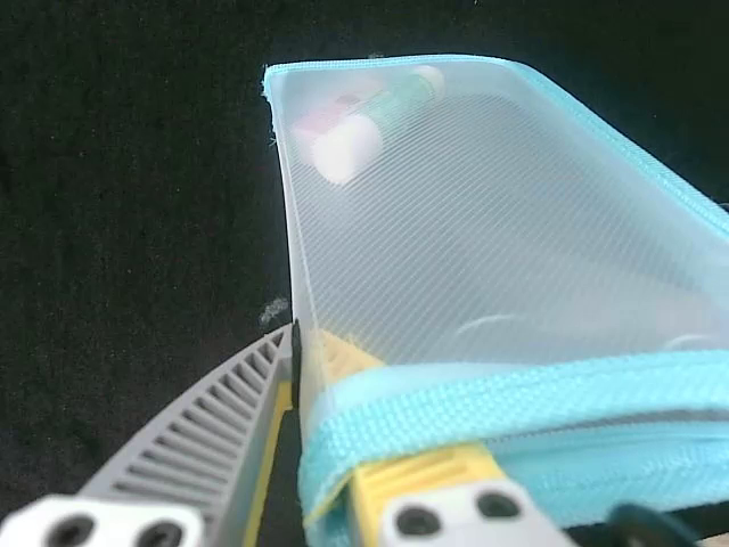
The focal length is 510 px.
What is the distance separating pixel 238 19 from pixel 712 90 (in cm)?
27.3

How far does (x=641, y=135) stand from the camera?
0.29m

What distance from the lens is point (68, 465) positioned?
0.27m

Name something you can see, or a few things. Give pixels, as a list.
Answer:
- capped stick (353, 124)

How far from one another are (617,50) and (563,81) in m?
0.04

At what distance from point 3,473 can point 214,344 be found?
0.13 meters

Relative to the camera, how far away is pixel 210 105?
0.30 meters

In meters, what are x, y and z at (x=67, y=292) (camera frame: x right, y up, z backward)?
(-0.165, -0.010, -0.289)

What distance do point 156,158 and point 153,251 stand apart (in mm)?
53

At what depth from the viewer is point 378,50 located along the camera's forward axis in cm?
29.7

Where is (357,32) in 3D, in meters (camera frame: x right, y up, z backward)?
(-0.004, 0.141, -0.299)

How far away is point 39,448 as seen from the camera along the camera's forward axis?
27.2 cm

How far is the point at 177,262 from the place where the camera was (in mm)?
290

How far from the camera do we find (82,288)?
0.29 m

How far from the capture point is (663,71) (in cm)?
29.0
